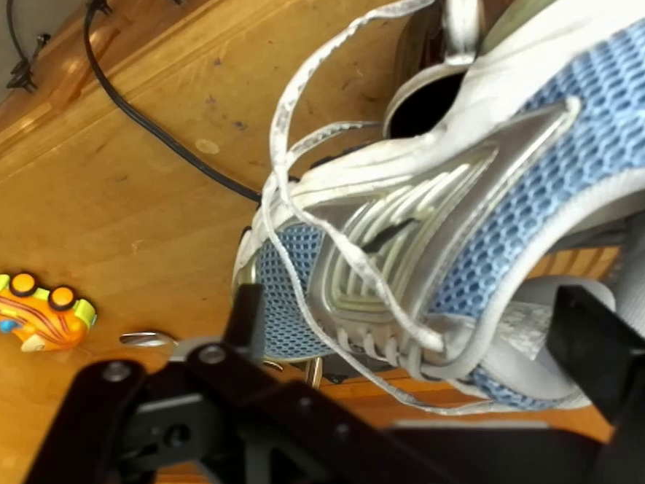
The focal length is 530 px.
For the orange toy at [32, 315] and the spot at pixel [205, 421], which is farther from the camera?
The orange toy at [32, 315]

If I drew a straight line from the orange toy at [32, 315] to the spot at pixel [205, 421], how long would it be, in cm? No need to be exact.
56 cm

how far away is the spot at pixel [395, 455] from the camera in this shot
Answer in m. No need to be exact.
0.08 m

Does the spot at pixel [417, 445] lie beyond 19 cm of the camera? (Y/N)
N

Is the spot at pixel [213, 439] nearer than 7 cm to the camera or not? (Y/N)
N

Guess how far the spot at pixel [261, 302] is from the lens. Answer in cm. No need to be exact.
14 cm

